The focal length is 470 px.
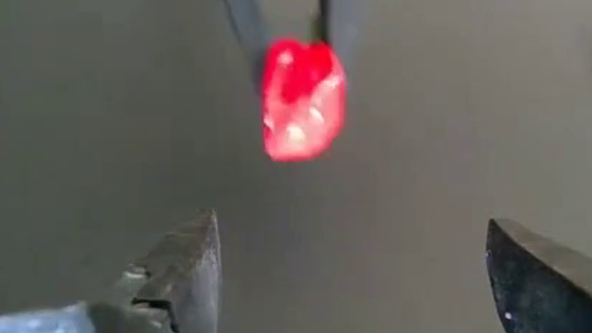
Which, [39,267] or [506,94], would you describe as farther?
[506,94]

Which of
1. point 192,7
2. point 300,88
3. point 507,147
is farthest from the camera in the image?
point 192,7

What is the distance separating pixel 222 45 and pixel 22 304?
18.9cm

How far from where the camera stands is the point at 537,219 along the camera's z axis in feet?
0.876

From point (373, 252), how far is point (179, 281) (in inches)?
7.66

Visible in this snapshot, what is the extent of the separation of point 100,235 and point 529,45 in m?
0.309

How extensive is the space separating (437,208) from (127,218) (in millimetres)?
174

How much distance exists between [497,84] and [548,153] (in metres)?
0.058

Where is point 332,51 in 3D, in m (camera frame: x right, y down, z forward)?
(0.012, -0.038, 0.155)

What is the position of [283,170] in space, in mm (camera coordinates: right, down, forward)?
(-7, 2, 277)

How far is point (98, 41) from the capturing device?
31.6cm

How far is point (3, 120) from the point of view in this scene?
28.7cm

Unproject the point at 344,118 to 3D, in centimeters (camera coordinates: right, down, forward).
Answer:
(3.1, -3.0, 29.4)

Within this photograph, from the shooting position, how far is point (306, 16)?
33.2 cm

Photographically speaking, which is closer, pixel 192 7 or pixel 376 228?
pixel 376 228

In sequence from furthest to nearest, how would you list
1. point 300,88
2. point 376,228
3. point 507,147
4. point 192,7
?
point 192,7 → point 507,147 → point 376,228 → point 300,88

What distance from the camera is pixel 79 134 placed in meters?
0.284

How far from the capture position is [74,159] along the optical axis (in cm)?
27.7

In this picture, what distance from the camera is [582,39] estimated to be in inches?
13.09

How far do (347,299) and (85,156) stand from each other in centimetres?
16.9

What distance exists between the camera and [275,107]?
146mm

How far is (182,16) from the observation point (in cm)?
32.8

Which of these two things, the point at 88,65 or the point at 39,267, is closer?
the point at 39,267
